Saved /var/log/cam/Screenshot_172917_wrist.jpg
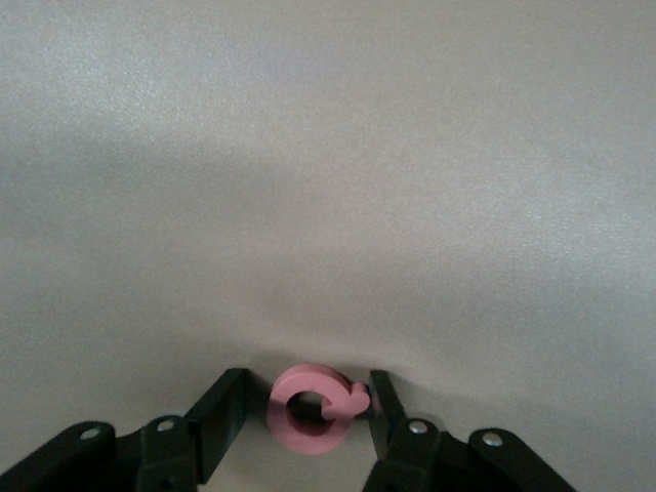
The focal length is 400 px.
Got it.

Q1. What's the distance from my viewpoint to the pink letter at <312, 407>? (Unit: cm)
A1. about 15.1 cm

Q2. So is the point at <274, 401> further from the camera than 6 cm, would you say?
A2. yes

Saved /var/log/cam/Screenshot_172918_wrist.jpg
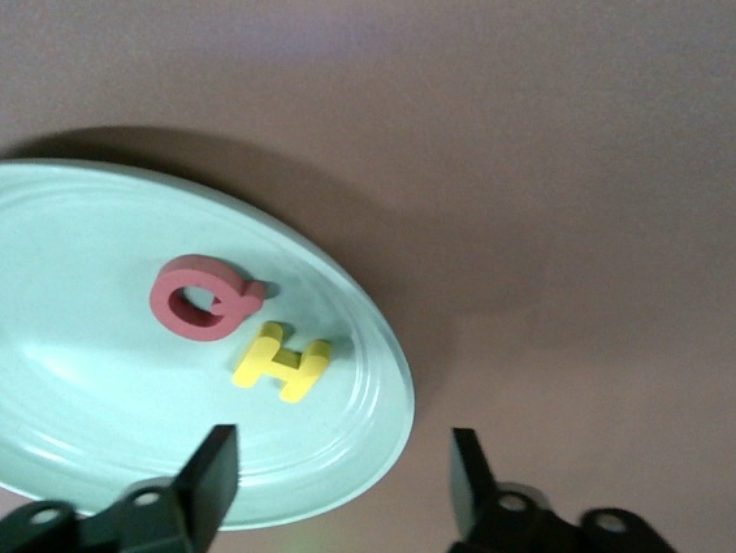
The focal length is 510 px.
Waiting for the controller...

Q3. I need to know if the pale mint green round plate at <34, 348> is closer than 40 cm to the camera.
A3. yes

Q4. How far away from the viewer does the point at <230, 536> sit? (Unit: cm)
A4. about 31.7 cm

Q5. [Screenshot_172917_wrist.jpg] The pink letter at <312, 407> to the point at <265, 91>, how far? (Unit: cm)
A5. about 11.6 cm

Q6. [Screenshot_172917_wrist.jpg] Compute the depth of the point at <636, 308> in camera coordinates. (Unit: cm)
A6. about 14.8 cm

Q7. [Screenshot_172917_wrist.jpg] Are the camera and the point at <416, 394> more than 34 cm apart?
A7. no

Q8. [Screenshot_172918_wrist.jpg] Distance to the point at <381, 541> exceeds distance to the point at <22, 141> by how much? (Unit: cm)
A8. about 17.0 cm

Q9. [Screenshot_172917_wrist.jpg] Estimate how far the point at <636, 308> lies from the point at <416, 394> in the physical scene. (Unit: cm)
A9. about 8.8 cm

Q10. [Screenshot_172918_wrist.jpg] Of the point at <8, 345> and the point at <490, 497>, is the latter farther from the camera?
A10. no

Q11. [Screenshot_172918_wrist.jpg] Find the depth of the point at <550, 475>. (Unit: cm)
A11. about 26.8 cm

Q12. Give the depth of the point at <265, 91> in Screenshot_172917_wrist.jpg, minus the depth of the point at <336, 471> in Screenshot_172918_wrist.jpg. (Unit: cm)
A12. -9.2 cm

